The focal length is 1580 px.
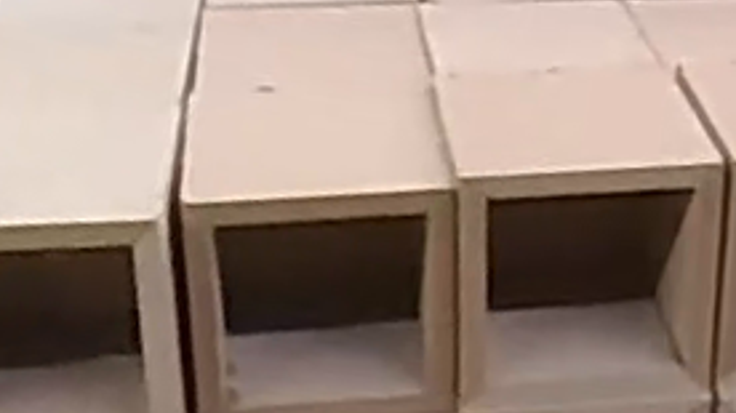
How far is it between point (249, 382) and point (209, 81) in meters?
0.079

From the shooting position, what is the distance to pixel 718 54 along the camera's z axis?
1.349 feet

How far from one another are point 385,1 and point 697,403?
0.154 m

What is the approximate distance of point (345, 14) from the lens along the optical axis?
451 mm

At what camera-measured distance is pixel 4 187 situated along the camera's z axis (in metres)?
0.353

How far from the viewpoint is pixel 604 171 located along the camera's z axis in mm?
354

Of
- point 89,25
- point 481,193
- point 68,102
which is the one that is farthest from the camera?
point 89,25

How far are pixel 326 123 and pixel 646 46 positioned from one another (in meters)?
0.094

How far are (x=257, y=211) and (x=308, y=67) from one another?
7.2cm

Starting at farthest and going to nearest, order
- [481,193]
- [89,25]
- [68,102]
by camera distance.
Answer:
1. [89,25]
2. [68,102]
3. [481,193]

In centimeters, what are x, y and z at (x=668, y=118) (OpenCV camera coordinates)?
(7.1, -2.1, 37.1)

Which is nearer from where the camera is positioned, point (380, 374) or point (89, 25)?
point (380, 374)

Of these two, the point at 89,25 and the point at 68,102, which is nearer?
the point at 68,102

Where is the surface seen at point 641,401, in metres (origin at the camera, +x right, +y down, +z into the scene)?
(0.066, 0.047, 0.382)

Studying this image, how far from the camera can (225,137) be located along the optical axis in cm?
37.7

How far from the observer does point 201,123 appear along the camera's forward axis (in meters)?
0.384

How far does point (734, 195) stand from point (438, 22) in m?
0.119

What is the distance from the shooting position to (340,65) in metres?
0.415

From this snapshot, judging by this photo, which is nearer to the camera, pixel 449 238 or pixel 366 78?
pixel 449 238

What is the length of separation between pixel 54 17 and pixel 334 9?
0.078m

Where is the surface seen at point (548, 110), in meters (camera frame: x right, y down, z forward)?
(0.043, -0.023, 0.378)

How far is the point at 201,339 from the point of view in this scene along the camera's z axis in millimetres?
363

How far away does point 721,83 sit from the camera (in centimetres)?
39.2
